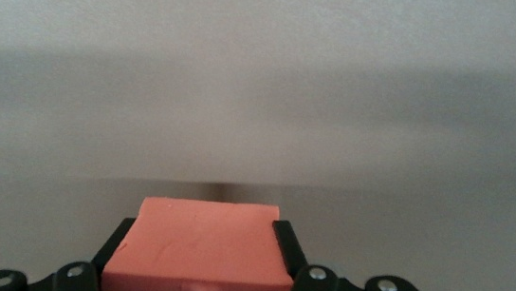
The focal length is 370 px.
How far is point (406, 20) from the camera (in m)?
0.188
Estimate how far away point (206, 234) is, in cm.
13.7
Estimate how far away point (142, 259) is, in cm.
12.0
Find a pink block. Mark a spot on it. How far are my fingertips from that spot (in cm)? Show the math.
Where the fingertips would meet: at (206, 248), depth ≈ 16.4 cm
Pink block: at (195, 266), depth ≈ 11.8 cm
Ahead = object depth − fingertip depth = 11.8 − 16.4 = -4.6 cm
Right of the fingertips ≈ -0.1 cm
Down from the fingertips ≈ -1.2 cm
Distance = √(ahead² + right² + down²) = √((-4.6)² + (-0.1)² + (-1.2)²) = 4.8 cm
